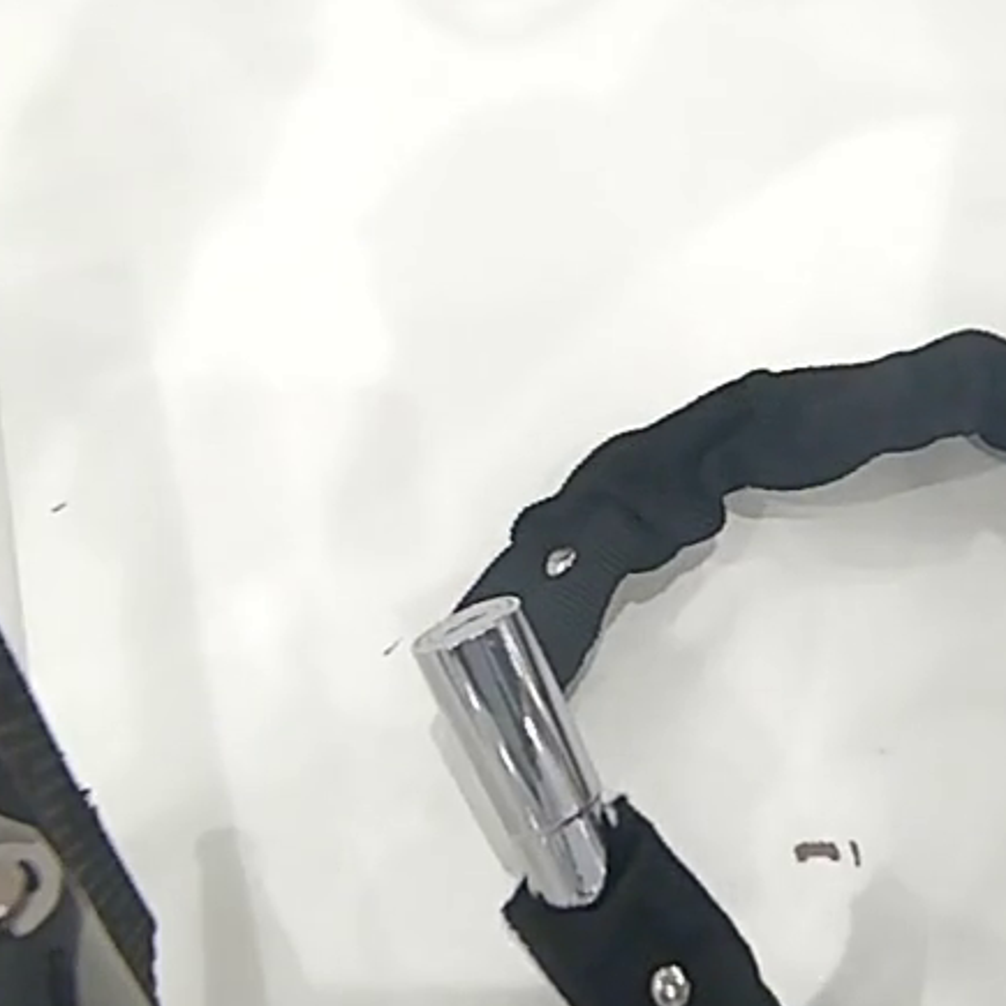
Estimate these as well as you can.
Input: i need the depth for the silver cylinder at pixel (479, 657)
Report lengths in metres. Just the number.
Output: 0.167
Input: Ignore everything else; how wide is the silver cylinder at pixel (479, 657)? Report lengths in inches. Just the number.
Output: 0.7
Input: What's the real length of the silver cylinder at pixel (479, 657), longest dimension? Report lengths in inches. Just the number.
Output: 2.0
